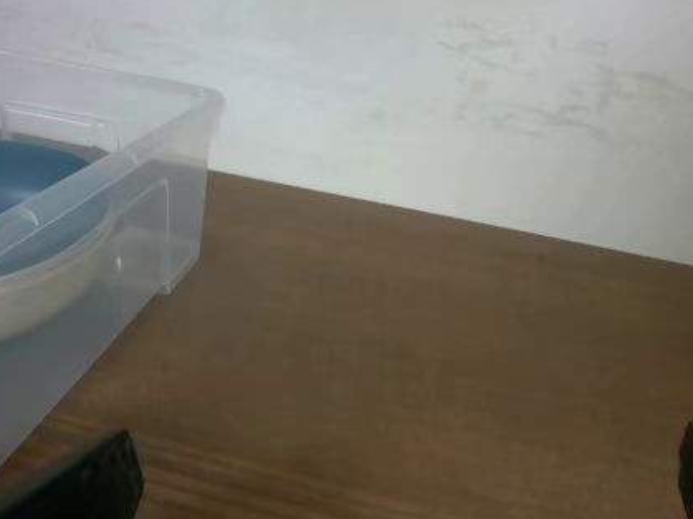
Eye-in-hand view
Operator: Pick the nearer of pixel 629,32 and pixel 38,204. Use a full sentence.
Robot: Comparing pixel 629,32 and pixel 38,204, the smaller distance from the camera belongs to pixel 38,204.
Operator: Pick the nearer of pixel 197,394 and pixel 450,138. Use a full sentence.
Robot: Comparing pixel 197,394 and pixel 450,138, the smaller distance from the camera belongs to pixel 197,394.
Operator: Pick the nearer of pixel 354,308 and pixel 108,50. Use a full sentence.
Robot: Comparing pixel 354,308 and pixel 108,50, the smaller distance from the camera belongs to pixel 354,308.
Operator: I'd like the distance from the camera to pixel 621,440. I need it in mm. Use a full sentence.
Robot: From the lens, pixel 621,440 is about 337 millimetres away.
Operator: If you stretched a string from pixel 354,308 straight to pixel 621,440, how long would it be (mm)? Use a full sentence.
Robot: distance from pixel 354,308 to pixel 621,440 is roughly 215 millimetres
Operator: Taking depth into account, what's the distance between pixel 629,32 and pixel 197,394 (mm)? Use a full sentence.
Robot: Pixel 197,394 lies at a distance from pixel 629,32 of about 509 millimetres.
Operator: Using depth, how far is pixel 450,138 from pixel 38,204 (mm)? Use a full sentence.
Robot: The 3D distance between pixel 450,138 and pixel 38,204 comes to 436 millimetres.
